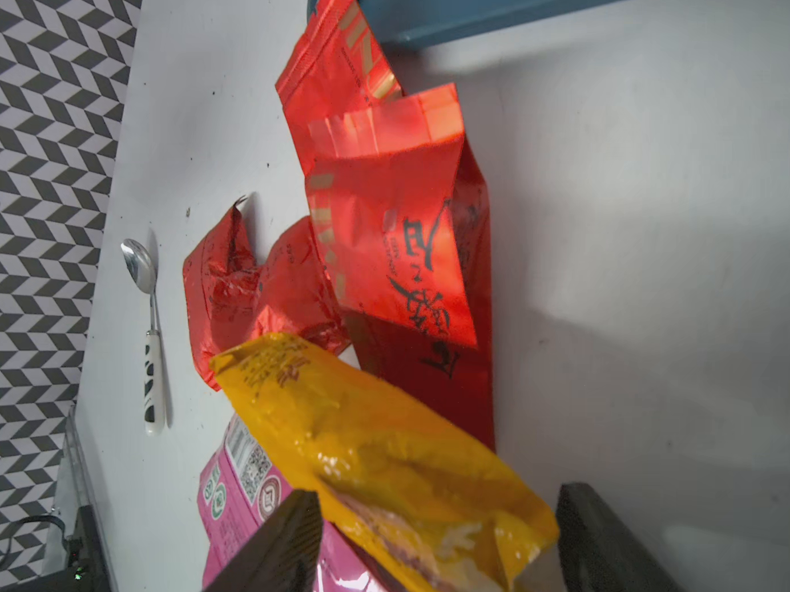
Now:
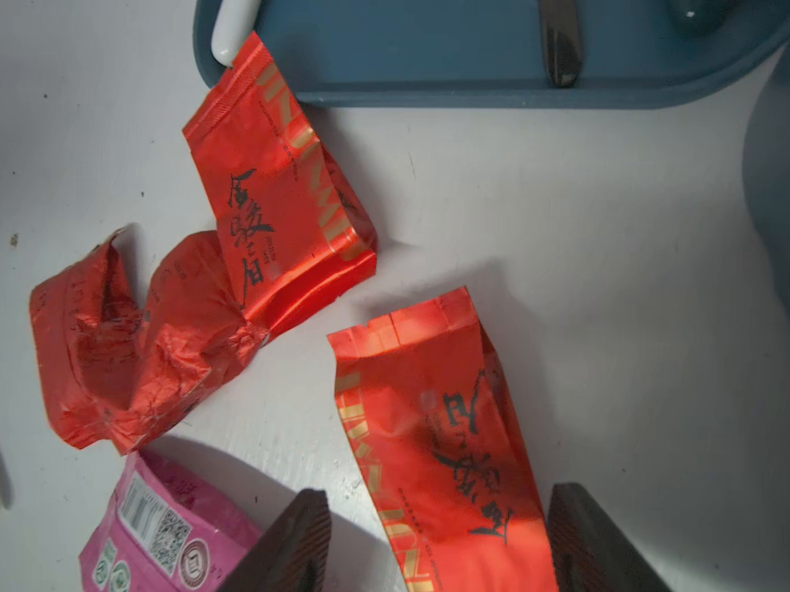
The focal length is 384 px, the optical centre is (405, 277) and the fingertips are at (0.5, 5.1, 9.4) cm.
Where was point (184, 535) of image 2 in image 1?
[265, 470]
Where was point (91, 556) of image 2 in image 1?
[206, 475]
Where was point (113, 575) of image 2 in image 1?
[215, 494]
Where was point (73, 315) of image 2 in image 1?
[207, 262]
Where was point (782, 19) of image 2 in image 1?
out of view
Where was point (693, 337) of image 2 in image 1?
out of view
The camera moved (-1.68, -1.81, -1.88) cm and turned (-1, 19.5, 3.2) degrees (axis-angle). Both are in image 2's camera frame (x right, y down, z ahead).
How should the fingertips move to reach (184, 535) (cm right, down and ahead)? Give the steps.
Match in image 1: (265, 470)
Lens distortion: small
With the camera's turn undone = (265, 470) rotated by (1, -19.5, -3.2) degrees = (105, 514)
Disparity in x = 105 - 184 = -79 px
Pixels from centre = 105 - 405 = -300 px
Depth = (focal length × move right - pixels from centre × move ahead) / disparity = (384 × (-1.68) - (-300) × (-1.88)) / (-79) = (-645.12 - 564) / (-79) = -1209.12 / (-79) = 15.3 cm
Right of the camera ≈ -8.9 cm
Down from the camera ≈ 9.6 cm
Offset = (right, down, depth) - fingertips = (-8.9, 9.6, 15.3) - (0.5, 5.1, 9.4) = (-9.4, 4.5, 5.9) cm
If I closed now, would that point be between the fingertips? no
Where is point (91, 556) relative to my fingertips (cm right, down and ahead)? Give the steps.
Match in image 1: (206, 475)
Lens distortion: small
With the camera's turn undone = (206, 475) rotated by (1, -19.5, -3.2) degrees = (15, 540)
Disparity in x = 15 - 91 = -76 px
Pixels from centre = 15 - 405 = -390 px
Depth = (focal length × move right - pixels from centre × move ahead) / disparity = (384 × (-1.68) - (-390) × (-1.88)) / (-76) = (-645.12 - 733.2) / (-76) = -1378.32 / (-76) = 18.1 cm
Right of the camera ≈ -15.0 cm
Down from the camera ≈ 12.3 cm
Offset = (right, down, depth) - fingertips = (-15.0, 12.3, 18.1) - (0.5, 5.1, 9.4) = (-15.5, 7.2, 8.7) cm
If I closed now, would that point be between the fingertips? no
